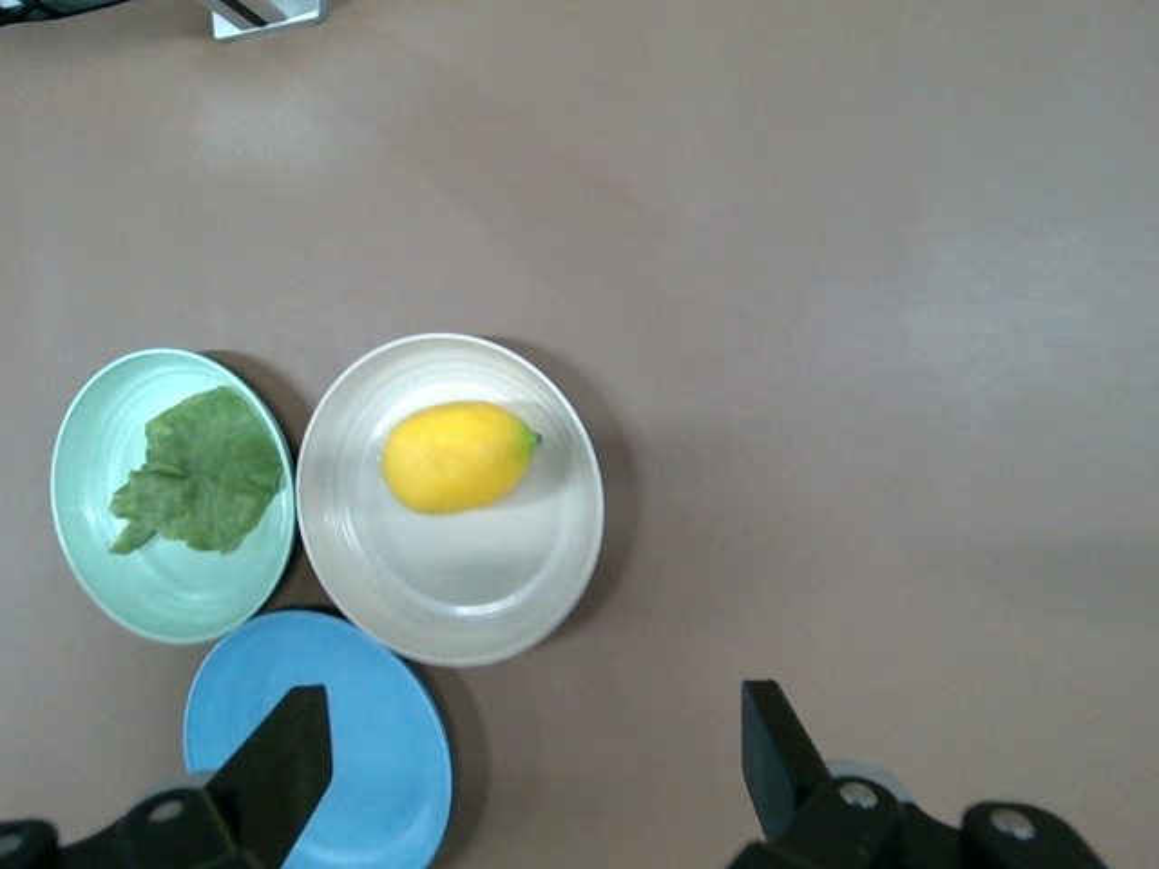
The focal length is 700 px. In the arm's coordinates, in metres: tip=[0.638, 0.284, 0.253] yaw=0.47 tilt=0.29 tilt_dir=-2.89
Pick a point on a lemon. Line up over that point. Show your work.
Lemon: at (457, 457)
Spot straight below the gripper: (682, 515)
Error right in the image ~ -0.116 m
Error up in the image ~ 0.037 m
Image right, in the arm's axes = (cos(yaw), sin(yaw)) = (cos(0.47), sin(0.47)) = (0.892, 0.453)
Image up, in the arm's axes = (-sin(yaw), cos(yaw)) = (-0.453, 0.892)
Move = error right * image right + error up * image up = -0.116 * (0.892, 0.453) + 0.037 * (-0.453, 0.892) = (-0.120, -0.020) m
New position = tip + move = (0.638, 0.284) + (-0.120, -0.020) = (0.518, 0.264) m
Length of the move = sqrt((-0.120)**2 + (-0.020)**2) = 0.122 m
Lined up before moving (within 0.02 m)? 0.122 >= 0.02, so no
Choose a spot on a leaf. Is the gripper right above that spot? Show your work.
Leaf: at (207, 480)
Spot straight below the gripper: (682, 515)
Error right in the image ~ -0.320 m
Error up in the image ~ 0.015 m
Image right, in the arm's axes = (cos(yaw), sin(yaw)) = (cos(0.47), sin(0.47)) = (0.892, 0.453)
Image up, in the arm's axes = (-sin(yaw), cos(yaw)) = (-0.453, 0.892)
Move = error right * image right + error up * image up = -0.320 * (0.892, 0.453) + 0.015 * (-0.453, 0.892) = (-0.292, -0.132) m
New position = tip + move = (0.638, 0.284) + (-0.292, -0.132) = (0.346, 0.152) m
Length of the move = sqrt((-0.292)**2 + (-0.132)**2) = 0.320 m
Lined up (within 0.02 m)? 0.320 >= 0.02, so no
